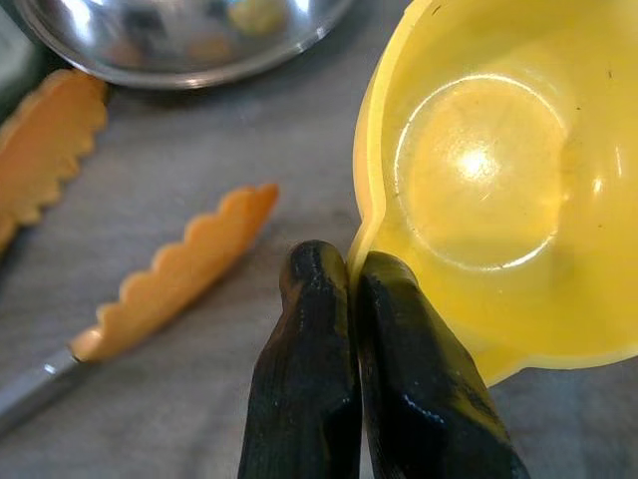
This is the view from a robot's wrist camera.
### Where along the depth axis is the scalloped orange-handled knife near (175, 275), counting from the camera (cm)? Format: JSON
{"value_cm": 14.3}

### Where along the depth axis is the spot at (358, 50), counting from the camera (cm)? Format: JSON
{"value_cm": 20.3}

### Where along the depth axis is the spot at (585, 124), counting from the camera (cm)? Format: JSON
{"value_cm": 14.4}

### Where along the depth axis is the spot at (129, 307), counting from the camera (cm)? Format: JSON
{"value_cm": 14.0}

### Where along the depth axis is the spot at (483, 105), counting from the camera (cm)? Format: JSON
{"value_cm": 14.3}

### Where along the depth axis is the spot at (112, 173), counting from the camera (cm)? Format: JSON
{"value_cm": 18.8}

